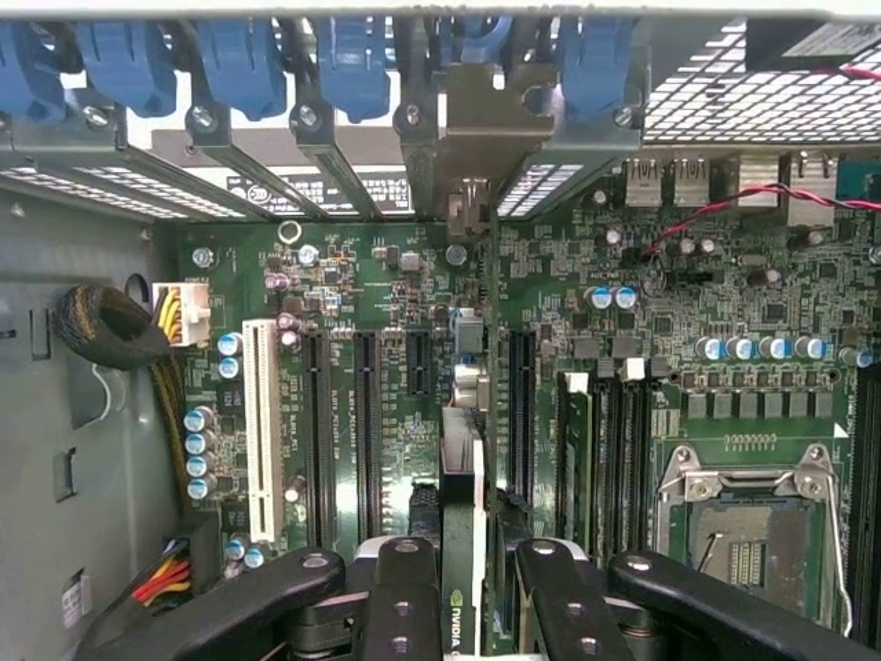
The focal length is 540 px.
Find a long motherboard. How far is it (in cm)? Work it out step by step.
Position in the image: (668, 393)
Edge pixels: (212, 334), (855, 418)
Span in the image = √((855 - 212)² + (418 - 334)²) = 648 px
Actual span ≈ 26.4 cm
Distance from the camera = focal length · actual span / span in the image = 540 · 26.4 / 648 = 22.0 cm
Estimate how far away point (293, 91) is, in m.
0.101
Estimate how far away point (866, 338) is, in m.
0.219
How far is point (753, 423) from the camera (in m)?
0.220
